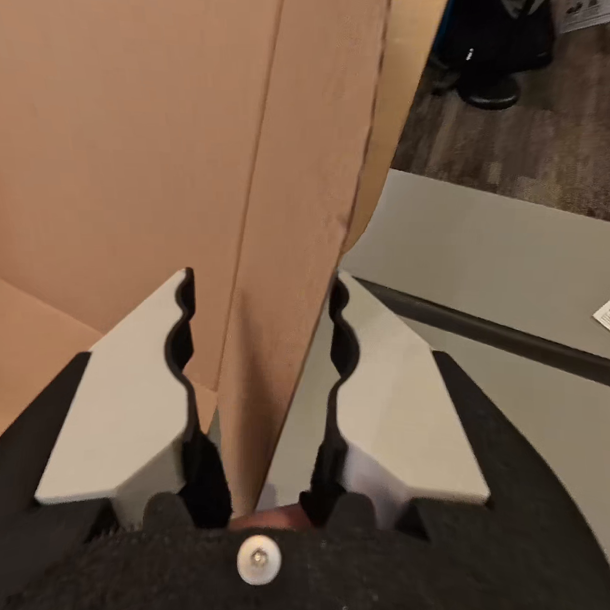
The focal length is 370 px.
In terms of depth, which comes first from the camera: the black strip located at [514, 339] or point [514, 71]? The black strip located at [514, 339]
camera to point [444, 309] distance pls 33.8 centimeters
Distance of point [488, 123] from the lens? 155.2 centimeters
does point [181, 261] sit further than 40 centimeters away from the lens No
